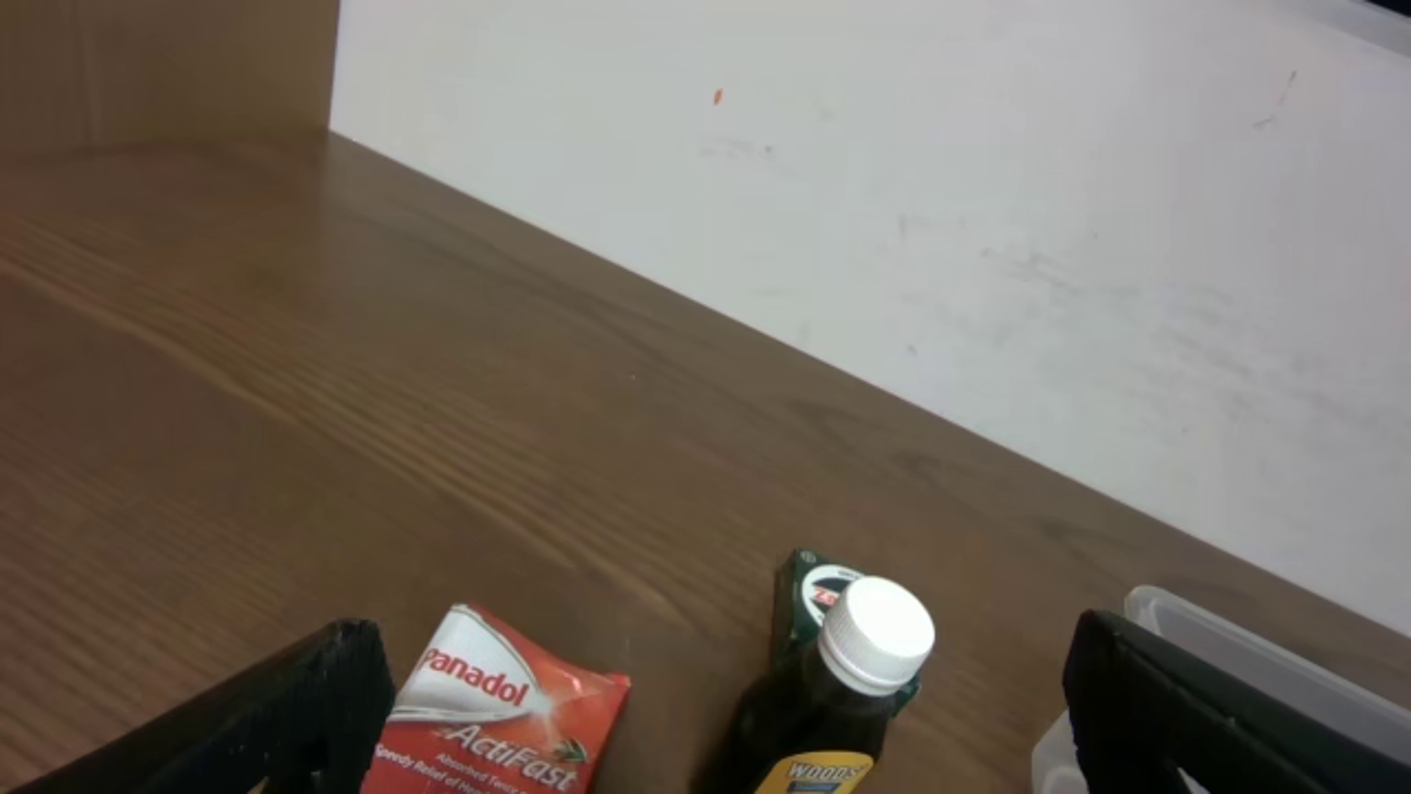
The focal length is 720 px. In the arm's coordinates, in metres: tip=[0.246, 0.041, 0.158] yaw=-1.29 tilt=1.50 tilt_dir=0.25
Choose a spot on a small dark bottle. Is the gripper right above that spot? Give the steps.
Small dark bottle: at (805, 735)
Where the gripper would land: below the picture
Offset right in the picture ≈ 0.070 m
Offset up in the picture ≈ 0.069 m
Picture right, in the arm's axes = (cos(yaw), sin(yaw)) = (cos(-1.29), sin(-1.29)) = (0.277, -0.961)
Picture up, in the arm's axes = (-sin(yaw), cos(yaw)) = (0.961, 0.277)
Move = offset right × picture right + offset up × picture up = 0.070 × (0.277, -0.961) + 0.069 × (0.961, 0.277) = (0.086, -0.048) m
Target = tip + move = (0.246, 0.041) + (0.086, -0.048) = (0.332, -0.007) m
Length of the move = √(0.086² + (-0.048)²) = 0.098 m
Lined up (within 0.02 m)? 0.098 ≥ 0.02, so no
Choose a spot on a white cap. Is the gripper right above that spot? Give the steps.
White cap: at (878, 631)
Where the gripper would land: below the picture
Offset right in the picture ≈ 0.074 m
Offset up in the picture ≈ 0.077 m
Picture right, in the arm's axes = (cos(yaw), sin(yaw)) = (cos(-1.29), sin(-1.29)) = (0.277, -0.961)
Picture up, in the arm's axes = (-sin(yaw), cos(yaw)) = (0.961, 0.277)
Move = offset right × picture right + offset up × picture up = 0.074 × (0.277, -0.961) + 0.077 × (0.961, 0.277) = (0.094, -0.050) m
Target = tip + move = (0.246, 0.041) + (0.094, -0.050) = (0.340, -0.009) m
Length of the move = √(0.094² + (-0.050)²) = 0.106 m
Lined up (within 0.02 m)? 0.106 ≥ 0.02, so no
